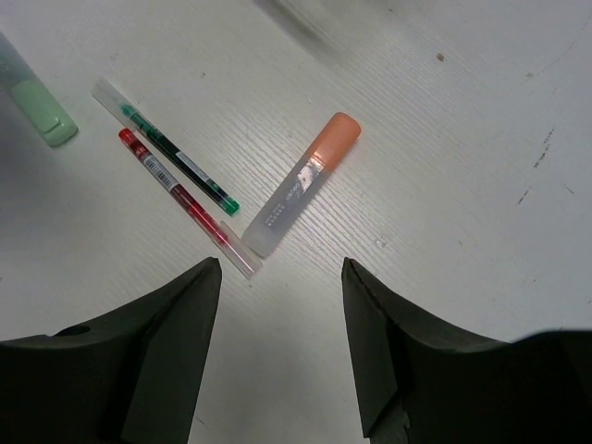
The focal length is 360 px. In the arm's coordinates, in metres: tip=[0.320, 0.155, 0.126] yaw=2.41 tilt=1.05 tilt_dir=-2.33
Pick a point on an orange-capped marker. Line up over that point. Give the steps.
Orange-capped marker: at (339, 133)
Going straight down, the gripper lands at: (280, 276)
Offset right in the picture: about 0.041 m
Offset up in the picture: about 0.100 m
Picture right, in the arm's axes = (cos(yaw), sin(yaw)) = (cos(2.41), sin(2.41)) = (-0.744, 0.668)
Picture up, in the arm's axes = (-sin(yaw), cos(yaw)) = (-0.668, -0.744)
Move = offset right * picture right + offset up * picture up = 0.041 * (-0.744, 0.668) + 0.100 * (-0.668, -0.744) = (-0.097, -0.047) m
Goal = tip + move = (0.320, 0.155) + (-0.097, -0.047) = (0.223, 0.108) m
Distance to move = sqrt((-0.097)^2 + (-0.047)^2) = 0.108 m
Lined up to begin with (within 0.02 m)? 0.108 >= 0.02, so no
